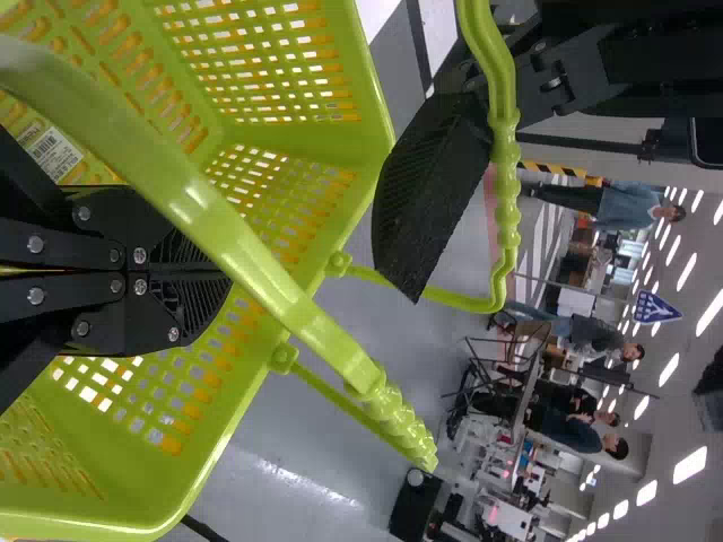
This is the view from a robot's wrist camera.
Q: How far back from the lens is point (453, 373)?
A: ~4.59 m.
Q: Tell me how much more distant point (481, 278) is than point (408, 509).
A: ~0.89 m.
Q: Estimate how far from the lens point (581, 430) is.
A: ~4.76 m.
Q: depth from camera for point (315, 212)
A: ~0.38 m.
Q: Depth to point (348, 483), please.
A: ~2.90 m.
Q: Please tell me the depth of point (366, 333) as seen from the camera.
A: ~2.63 m.
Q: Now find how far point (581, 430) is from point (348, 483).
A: ~3.08 m.
